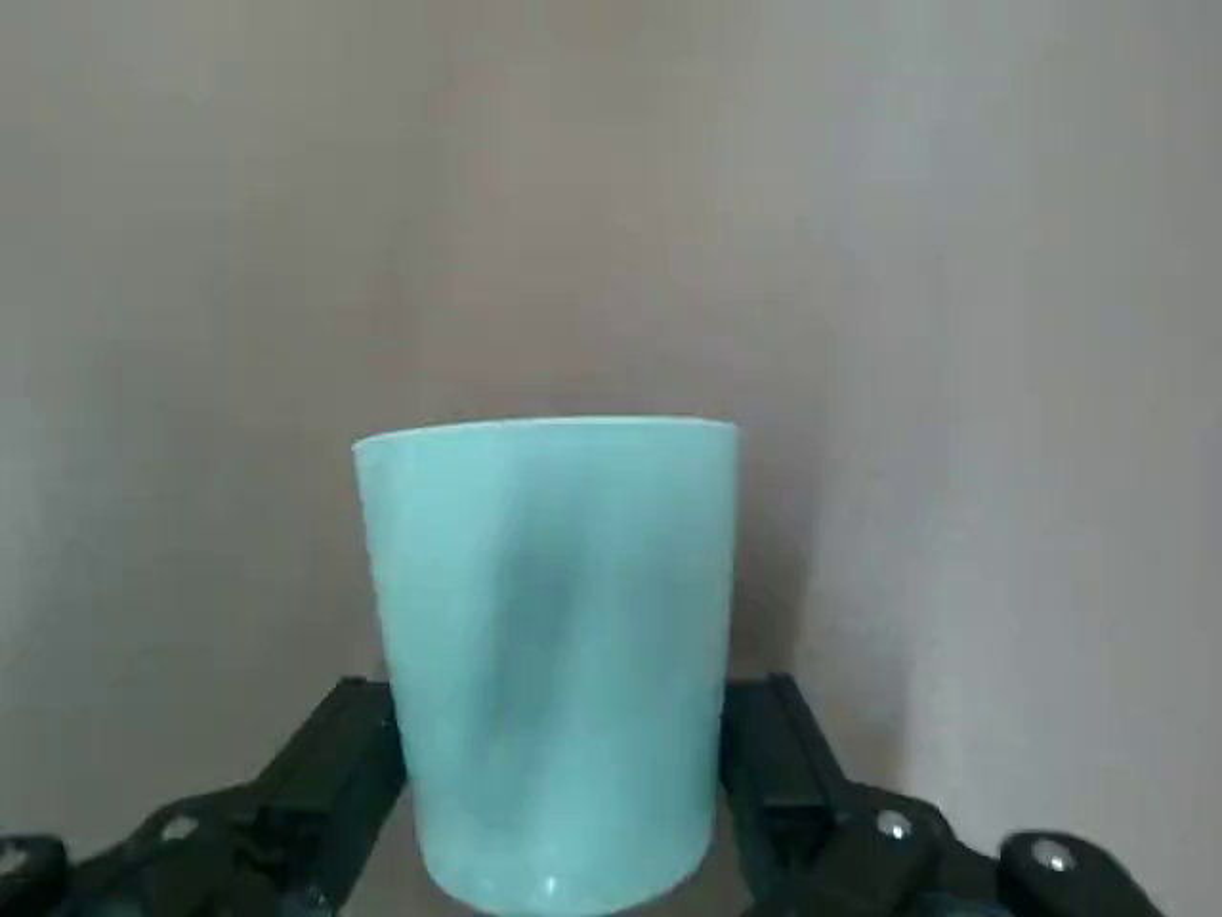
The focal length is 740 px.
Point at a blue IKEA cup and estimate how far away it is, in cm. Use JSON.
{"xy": [554, 554], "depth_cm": 11.5}
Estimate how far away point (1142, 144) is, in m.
0.180
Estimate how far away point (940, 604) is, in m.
0.168
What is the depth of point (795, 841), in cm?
10.4
